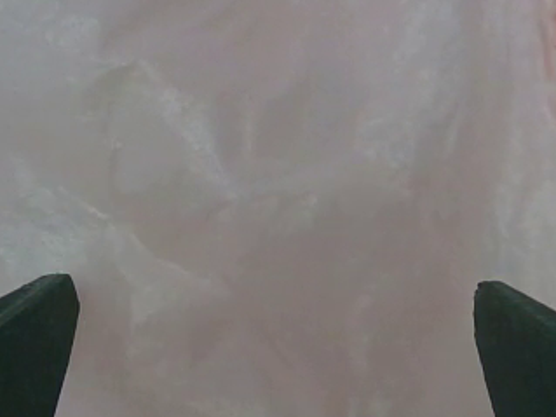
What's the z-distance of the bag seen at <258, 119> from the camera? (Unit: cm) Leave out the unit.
24.7

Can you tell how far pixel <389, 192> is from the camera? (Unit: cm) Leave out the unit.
24.7

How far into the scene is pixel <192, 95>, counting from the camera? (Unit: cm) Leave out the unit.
24.5

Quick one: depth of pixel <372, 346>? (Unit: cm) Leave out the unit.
25.0

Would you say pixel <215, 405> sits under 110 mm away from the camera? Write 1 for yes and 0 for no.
0

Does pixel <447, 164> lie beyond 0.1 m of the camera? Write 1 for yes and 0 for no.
1

